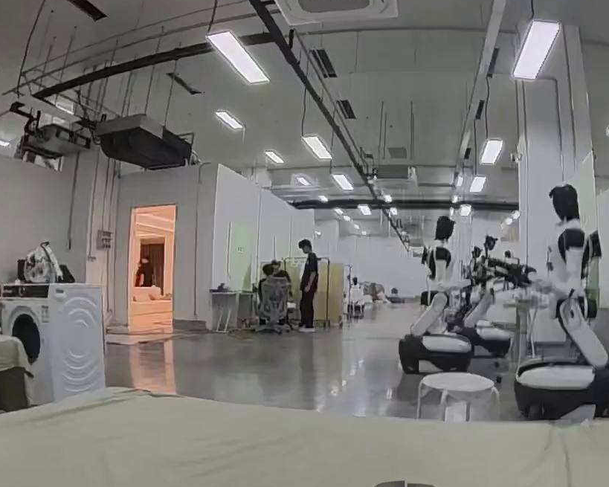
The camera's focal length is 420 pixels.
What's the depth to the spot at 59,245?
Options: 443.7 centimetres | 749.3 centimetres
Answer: 749.3 centimetres
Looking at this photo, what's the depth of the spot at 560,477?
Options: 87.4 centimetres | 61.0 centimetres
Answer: 61.0 centimetres
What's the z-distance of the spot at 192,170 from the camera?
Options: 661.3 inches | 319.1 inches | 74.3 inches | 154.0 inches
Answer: 319.1 inches
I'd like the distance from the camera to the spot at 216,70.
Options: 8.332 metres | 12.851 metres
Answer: 8.332 metres
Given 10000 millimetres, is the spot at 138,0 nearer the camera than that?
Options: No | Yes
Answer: Yes
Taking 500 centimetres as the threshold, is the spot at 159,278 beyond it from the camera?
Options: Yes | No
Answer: Yes
